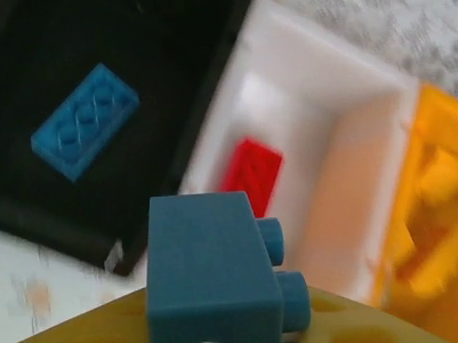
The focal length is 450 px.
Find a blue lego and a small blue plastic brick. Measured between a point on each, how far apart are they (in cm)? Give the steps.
Blue lego: at (222, 309), depth: about 6.4 cm
Small blue plastic brick: at (82, 126), depth: about 26.4 cm
Offset in the image plane: about 8.8 cm
Depth offset = 26.4 - 6.4 = 20.0 cm
Distance = sqrt(offset in the image plane^2 + depth offset^2) = sqrt(8.8^2 + 20.0^2) = 21.9 cm
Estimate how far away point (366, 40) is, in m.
0.376
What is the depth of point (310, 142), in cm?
34.0
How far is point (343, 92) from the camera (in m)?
0.314
